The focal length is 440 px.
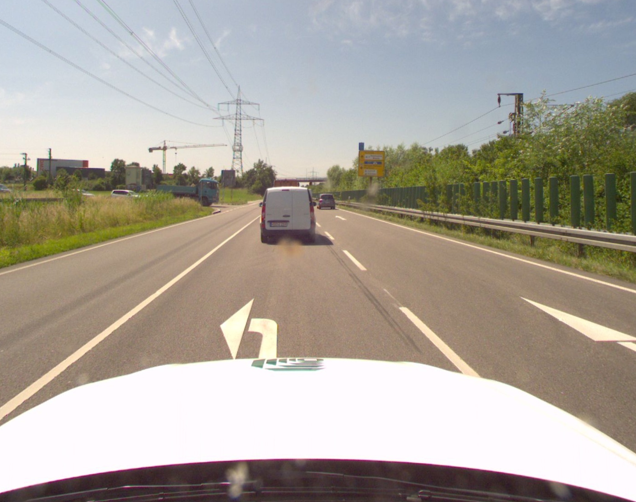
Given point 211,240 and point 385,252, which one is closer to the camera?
point 385,252

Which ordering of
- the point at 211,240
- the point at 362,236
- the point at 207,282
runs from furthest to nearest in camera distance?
the point at 362,236 > the point at 211,240 > the point at 207,282

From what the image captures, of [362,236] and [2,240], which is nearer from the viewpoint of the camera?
[2,240]

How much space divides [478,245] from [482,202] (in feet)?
9.67

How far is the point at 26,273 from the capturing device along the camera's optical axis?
8.77m

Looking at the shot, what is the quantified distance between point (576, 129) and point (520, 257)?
9.50m

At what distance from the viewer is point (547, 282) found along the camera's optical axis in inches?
309

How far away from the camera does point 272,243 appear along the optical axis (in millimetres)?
13922

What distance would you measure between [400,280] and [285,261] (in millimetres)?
3131

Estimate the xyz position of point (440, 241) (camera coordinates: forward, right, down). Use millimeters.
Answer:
(14309, 3750, -338)

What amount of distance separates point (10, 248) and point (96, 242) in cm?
254

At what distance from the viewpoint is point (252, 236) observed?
634 inches

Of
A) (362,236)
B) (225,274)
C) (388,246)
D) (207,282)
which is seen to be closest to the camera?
(207,282)

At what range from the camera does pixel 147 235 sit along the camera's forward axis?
55.6 feet

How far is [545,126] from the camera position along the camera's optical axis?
17.2 m

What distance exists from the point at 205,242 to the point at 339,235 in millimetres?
5042

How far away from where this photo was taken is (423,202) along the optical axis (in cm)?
2223

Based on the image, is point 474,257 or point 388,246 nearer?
point 474,257

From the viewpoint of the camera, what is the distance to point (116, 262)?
10.0 m

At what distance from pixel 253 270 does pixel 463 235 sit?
9.48m

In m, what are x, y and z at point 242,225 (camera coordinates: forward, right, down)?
(22.59, -3.95, -1.35)

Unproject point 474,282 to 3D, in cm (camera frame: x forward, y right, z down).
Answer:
(788, 261, 49)

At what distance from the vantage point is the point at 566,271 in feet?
29.6
